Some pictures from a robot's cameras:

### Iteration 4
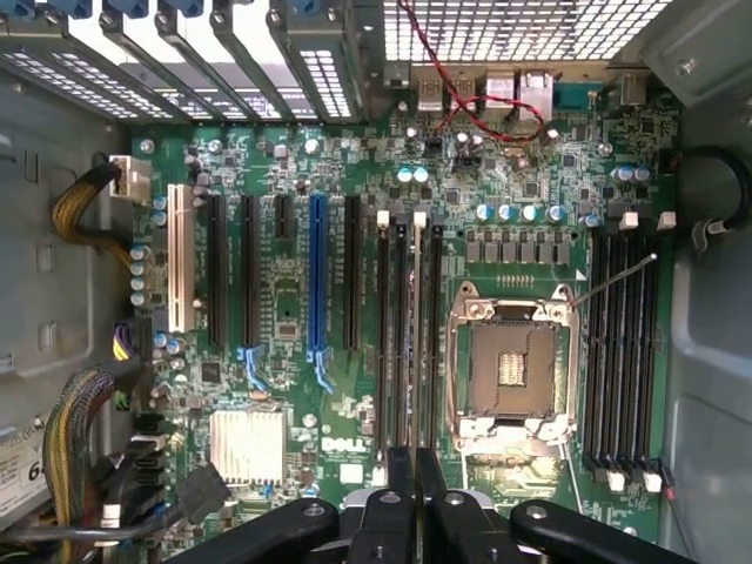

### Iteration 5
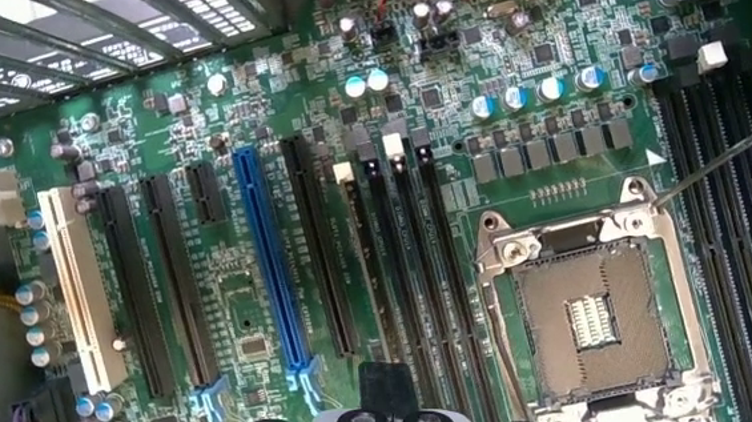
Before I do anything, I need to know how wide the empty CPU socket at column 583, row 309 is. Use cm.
roughly 4.7 cm
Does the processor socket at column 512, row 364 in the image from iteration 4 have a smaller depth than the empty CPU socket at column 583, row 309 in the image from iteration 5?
no
